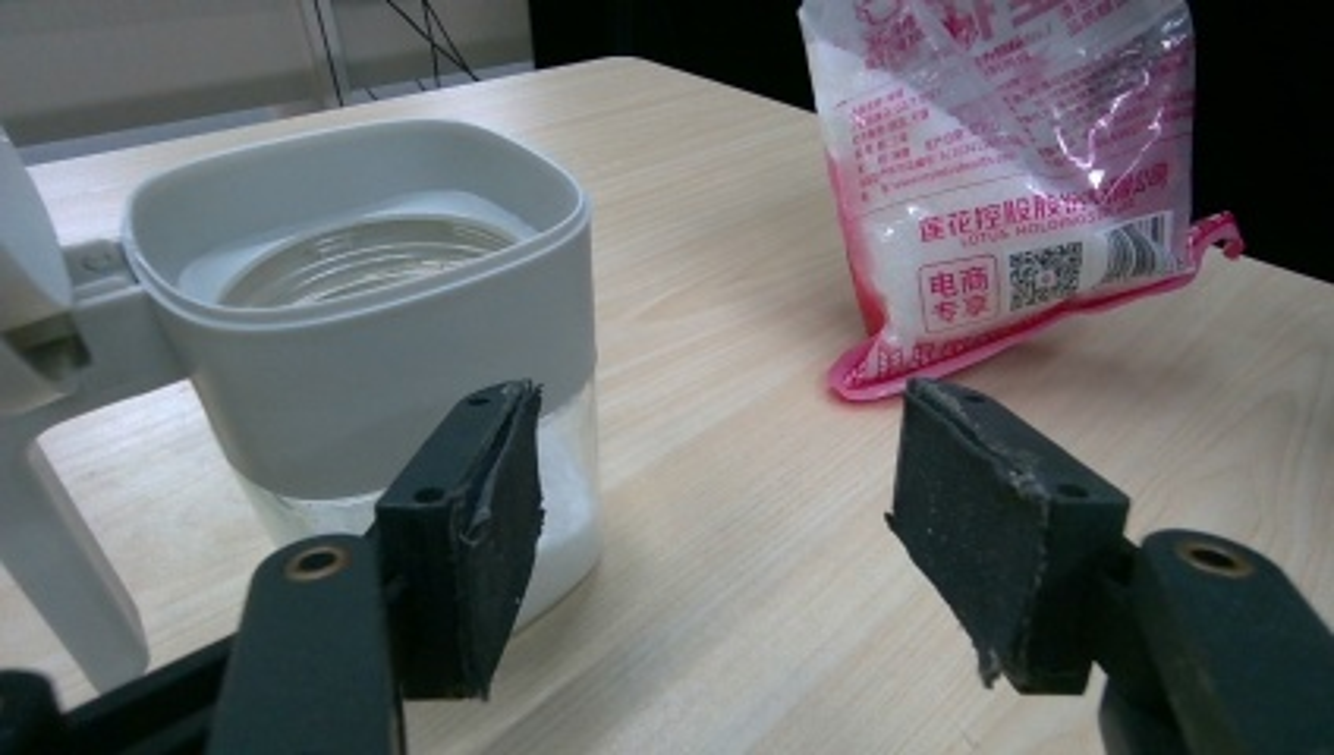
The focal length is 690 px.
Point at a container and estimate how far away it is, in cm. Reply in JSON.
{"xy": [363, 316], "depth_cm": 10.1}
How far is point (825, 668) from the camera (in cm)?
17.0
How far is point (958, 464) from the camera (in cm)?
8.5
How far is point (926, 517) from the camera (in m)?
0.092
